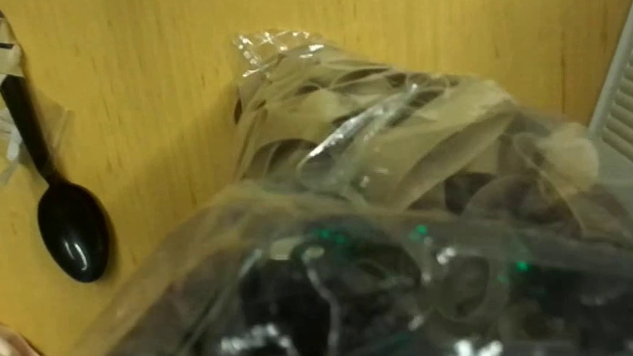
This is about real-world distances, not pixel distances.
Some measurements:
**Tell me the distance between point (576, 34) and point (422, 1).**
3.0 inches

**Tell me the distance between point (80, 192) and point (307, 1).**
6.4 inches

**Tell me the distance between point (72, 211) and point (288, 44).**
5.9 inches

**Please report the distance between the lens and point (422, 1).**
10.5 inches

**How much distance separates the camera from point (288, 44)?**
10.8 inches

